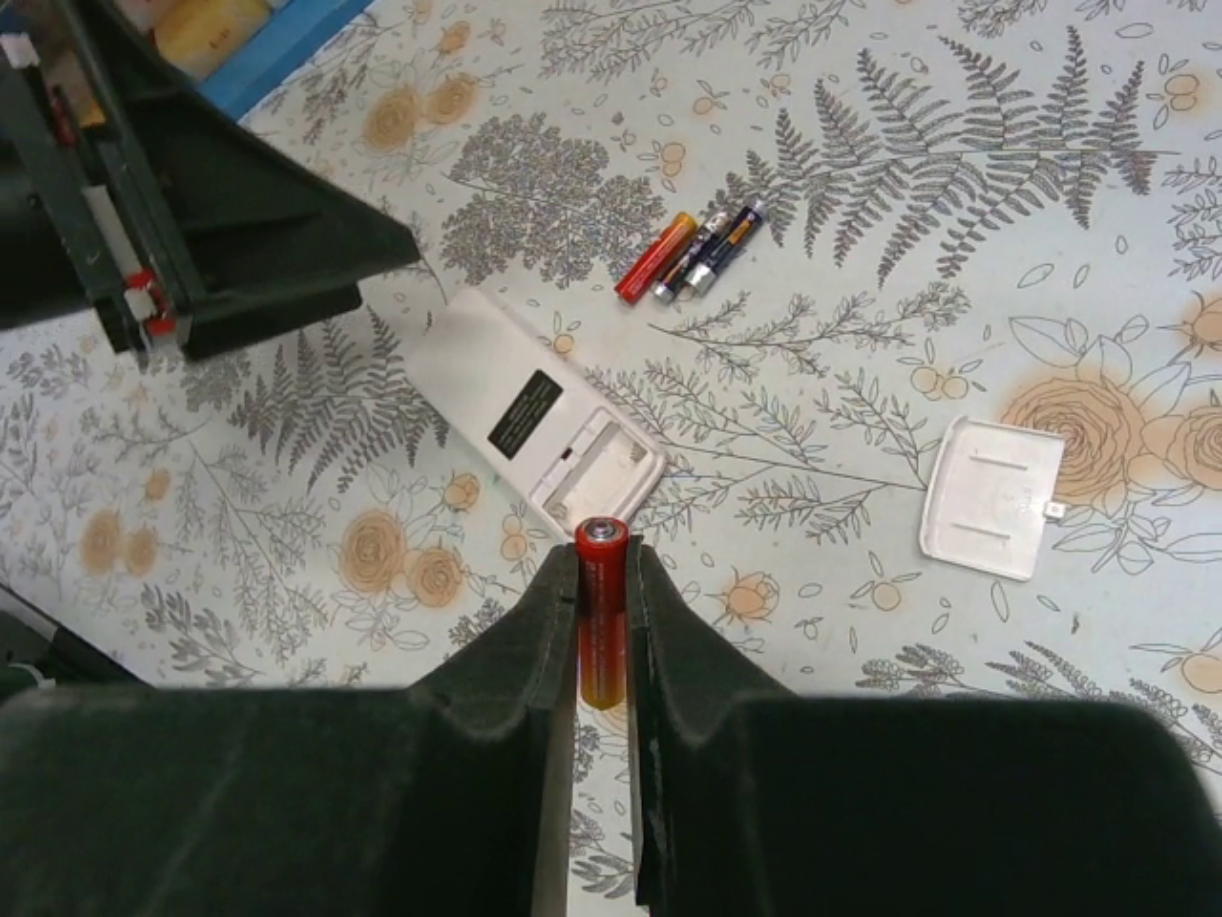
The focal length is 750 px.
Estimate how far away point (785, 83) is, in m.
0.31
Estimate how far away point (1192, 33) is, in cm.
24.8
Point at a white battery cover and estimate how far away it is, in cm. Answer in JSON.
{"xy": [990, 501], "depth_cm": 24.4}
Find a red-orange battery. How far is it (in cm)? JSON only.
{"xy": [600, 535], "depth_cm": 14.0}
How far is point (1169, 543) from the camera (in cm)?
22.3
